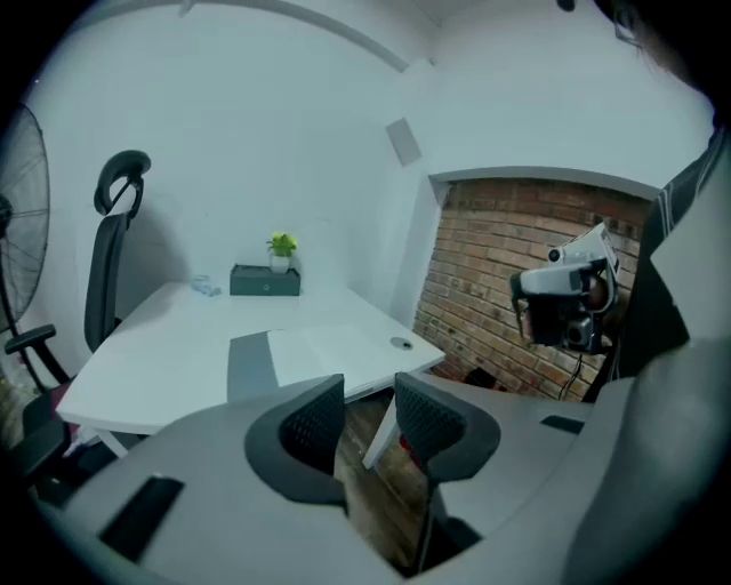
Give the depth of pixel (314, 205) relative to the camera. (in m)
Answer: 0.659 meters
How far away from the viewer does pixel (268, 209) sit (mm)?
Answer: 572 millimeters
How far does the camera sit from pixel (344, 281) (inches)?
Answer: 33.6 inches
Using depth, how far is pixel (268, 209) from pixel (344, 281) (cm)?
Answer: 46.6 centimeters
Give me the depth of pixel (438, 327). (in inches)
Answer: 33.8 inches
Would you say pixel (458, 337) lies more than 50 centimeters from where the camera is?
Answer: yep
